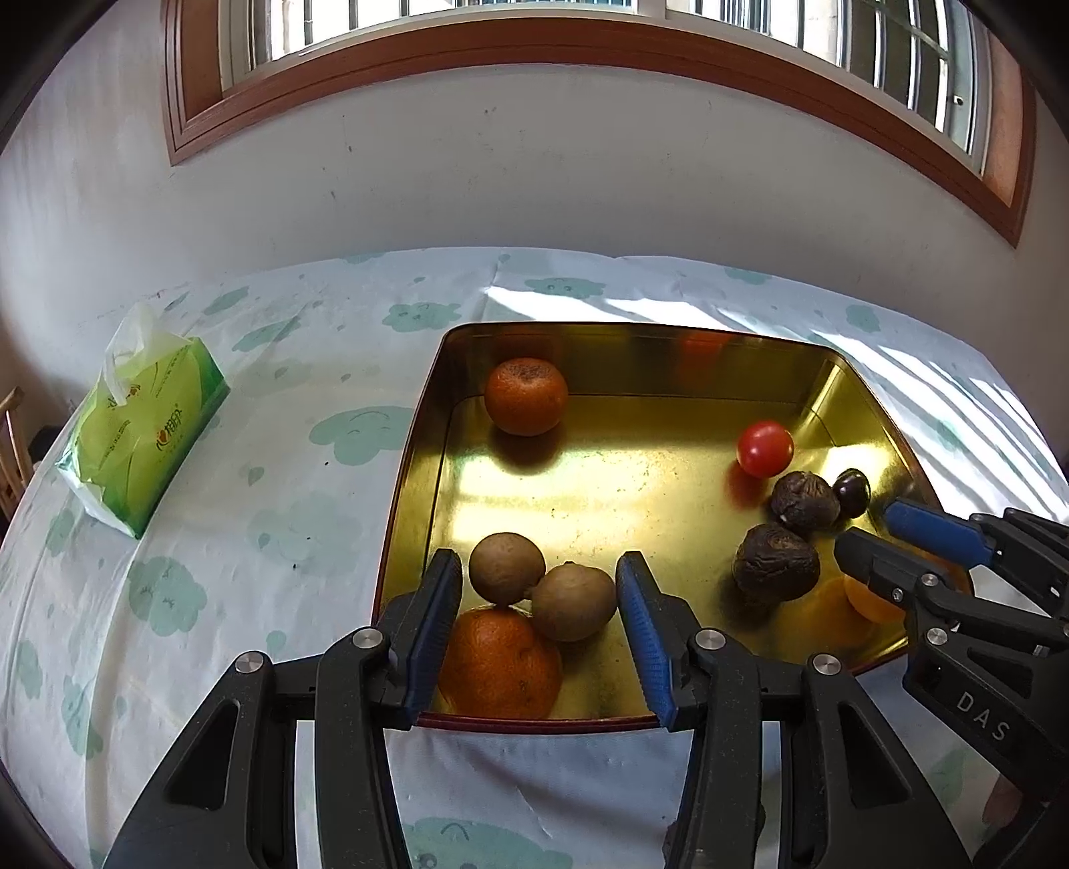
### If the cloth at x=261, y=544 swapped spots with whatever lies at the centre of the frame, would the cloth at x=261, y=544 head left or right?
right

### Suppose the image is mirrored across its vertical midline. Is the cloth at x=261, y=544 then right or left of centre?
right

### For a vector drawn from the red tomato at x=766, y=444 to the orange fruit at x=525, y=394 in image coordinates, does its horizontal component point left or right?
left

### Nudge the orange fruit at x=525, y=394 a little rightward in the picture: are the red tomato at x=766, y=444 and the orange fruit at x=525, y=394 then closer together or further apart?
closer together

